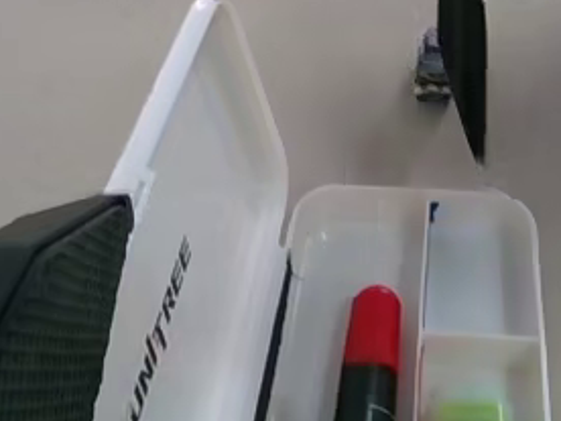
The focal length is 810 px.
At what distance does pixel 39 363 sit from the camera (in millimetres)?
74

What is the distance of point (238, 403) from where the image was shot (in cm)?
22.7

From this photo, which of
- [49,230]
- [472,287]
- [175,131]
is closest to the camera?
[49,230]

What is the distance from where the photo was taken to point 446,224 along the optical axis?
25.7 centimetres

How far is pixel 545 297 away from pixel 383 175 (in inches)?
2.85

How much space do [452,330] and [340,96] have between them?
0.386 feet

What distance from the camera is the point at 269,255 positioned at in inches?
9.99

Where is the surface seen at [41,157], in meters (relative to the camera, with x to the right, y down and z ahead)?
(-0.091, -0.021, 0.315)

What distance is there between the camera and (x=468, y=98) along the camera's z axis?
0.847 feet

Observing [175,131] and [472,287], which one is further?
[472,287]

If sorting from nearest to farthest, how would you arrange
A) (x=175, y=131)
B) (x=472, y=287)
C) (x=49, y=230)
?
(x=49, y=230)
(x=175, y=131)
(x=472, y=287)

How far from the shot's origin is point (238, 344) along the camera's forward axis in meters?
0.234

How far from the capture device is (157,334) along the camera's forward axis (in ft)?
0.601

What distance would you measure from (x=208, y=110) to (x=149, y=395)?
0.073 m

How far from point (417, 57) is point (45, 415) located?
26.9cm

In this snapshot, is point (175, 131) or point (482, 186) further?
point (482, 186)

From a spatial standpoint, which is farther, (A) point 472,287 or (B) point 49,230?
(A) point 472,287

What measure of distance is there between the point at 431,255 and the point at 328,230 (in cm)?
3.6

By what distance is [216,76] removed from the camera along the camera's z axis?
21.1 cm

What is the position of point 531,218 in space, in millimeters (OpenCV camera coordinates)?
(80, 3, 248)

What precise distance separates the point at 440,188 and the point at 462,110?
0.030 m

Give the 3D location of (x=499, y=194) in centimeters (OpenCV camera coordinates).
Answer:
(7.1, -0.5, 25.6)

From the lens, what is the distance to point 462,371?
0.734 feet
